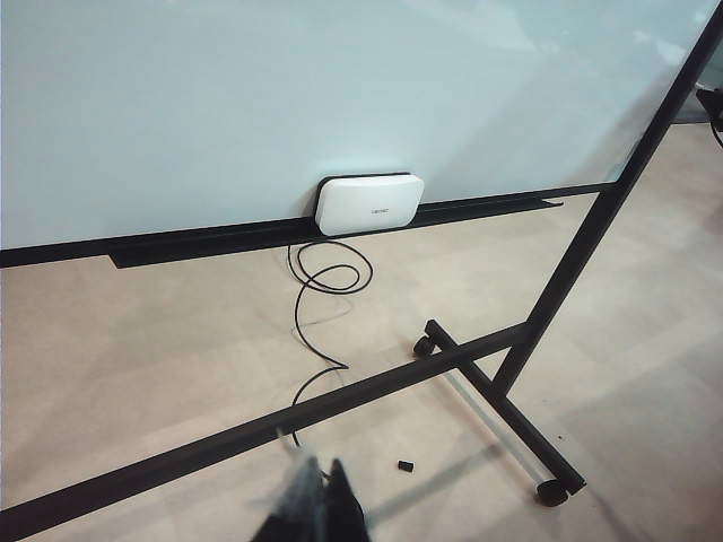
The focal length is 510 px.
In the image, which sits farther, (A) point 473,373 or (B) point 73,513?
(A) point 473,373

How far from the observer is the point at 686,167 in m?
3.447

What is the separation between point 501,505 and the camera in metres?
1.105

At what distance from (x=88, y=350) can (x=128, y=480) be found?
2.174ft

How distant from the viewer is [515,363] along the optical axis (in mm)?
1163

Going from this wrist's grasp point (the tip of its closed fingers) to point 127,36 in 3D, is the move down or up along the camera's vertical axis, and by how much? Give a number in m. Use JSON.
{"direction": "up", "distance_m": 0.201}

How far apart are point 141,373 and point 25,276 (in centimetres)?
46.2

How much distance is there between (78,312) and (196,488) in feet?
1.889

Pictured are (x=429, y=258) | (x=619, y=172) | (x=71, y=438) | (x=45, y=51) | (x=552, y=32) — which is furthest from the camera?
(x=429, y=258)

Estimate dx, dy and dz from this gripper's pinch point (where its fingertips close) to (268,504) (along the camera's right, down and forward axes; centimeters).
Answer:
(-19.0, 41.1, 90.2)

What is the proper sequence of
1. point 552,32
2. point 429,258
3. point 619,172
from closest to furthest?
point 552,32
point 619,172
point 429,258

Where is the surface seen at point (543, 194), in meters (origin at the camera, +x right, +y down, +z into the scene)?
(0.263, -0.118, 0.782)

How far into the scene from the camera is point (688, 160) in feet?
11.760

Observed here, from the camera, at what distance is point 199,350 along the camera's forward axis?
1.266m

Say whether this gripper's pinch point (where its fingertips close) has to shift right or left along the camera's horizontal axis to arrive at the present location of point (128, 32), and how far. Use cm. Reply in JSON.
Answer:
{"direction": "left", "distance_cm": 15.8}

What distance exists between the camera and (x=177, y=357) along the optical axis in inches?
48.61

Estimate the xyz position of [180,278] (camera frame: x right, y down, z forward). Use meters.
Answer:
(-0.543, 0.017, 1.461)

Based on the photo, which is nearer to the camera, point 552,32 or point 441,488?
point 552,32

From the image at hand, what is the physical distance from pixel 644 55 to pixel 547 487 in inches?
33.95

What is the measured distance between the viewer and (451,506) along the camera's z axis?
1078 millimetres

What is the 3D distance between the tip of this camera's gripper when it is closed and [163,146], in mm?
386

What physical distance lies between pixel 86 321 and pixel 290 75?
1076mm

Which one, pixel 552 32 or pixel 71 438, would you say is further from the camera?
pixel 71 438

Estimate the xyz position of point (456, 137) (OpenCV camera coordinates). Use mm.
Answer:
(100, -158, 598)

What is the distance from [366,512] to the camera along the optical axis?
102.6 centimetres

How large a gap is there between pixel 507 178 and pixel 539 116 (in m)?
0.090

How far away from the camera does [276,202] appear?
0.514m
